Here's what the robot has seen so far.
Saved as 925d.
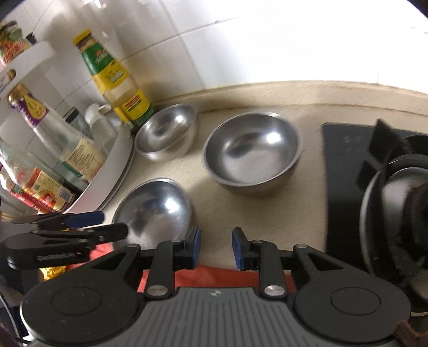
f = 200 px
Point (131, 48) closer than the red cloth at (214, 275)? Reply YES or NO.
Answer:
NO
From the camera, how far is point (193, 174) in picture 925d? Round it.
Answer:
31 centimetres
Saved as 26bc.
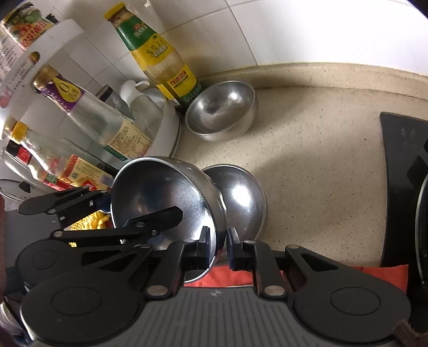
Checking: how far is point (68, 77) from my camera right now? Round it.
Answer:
38 centimetres
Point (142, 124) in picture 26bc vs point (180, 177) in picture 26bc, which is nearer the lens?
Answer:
Point (180, 177) in picture 26bc
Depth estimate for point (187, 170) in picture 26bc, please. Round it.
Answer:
13 centimetres
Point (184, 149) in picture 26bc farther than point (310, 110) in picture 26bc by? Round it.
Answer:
9 centimetres
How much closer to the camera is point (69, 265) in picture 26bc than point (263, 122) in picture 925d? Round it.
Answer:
15 centimetres
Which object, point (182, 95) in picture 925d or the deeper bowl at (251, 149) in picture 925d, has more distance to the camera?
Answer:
Point (182, 95) in picture 925d
